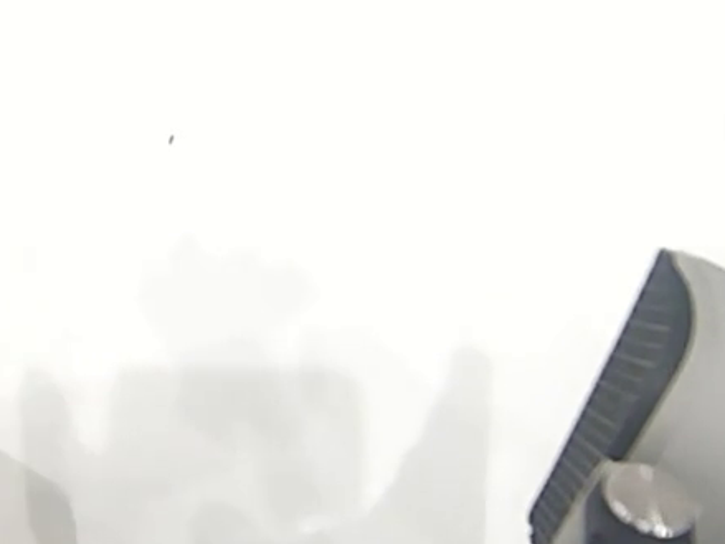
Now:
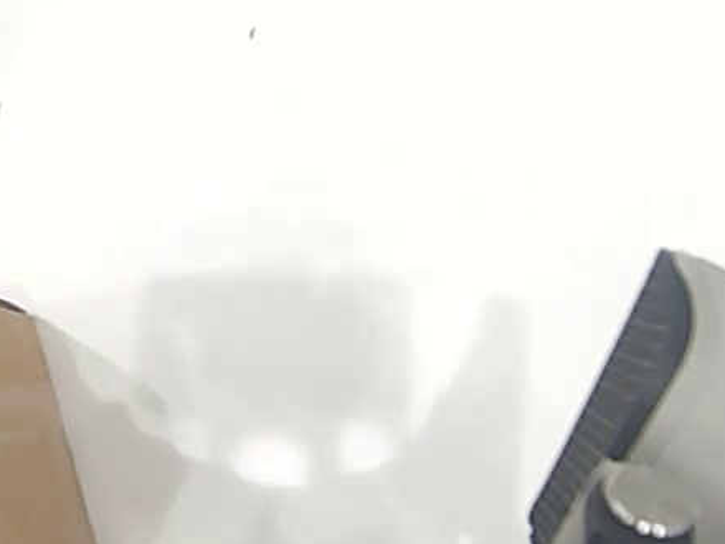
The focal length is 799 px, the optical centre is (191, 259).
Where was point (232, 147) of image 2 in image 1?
[154, 245]
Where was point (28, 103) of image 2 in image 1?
out of view
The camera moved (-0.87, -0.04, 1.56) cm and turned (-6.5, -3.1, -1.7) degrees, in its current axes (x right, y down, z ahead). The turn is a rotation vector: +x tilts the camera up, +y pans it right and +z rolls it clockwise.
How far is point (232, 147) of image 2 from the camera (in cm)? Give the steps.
Same point in image 1: (154, 245)
Lens distortion: small
With the camera's turn undone = (154, 245) rotated by (6.5, 3.1, 1.7) degrees = (199, 153)
Disparity in x = 199 − 232 = -33 px
Pixels from centre = 199 − 191 = 8 px
Depth = (focal length × move right − pixels from centre × move ahead) ÷ disparity = (799 × (-0.87) − 8 × 1.56) ÷ (-33) = (-695.13 − 12.48) ÷ (-33) = -707.61 ÷ (-33) = 21.4 cm
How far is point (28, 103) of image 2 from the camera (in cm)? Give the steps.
Same point in image 1: out of view, so can't triangulate
Estimated depth ≈ 23.3 cm
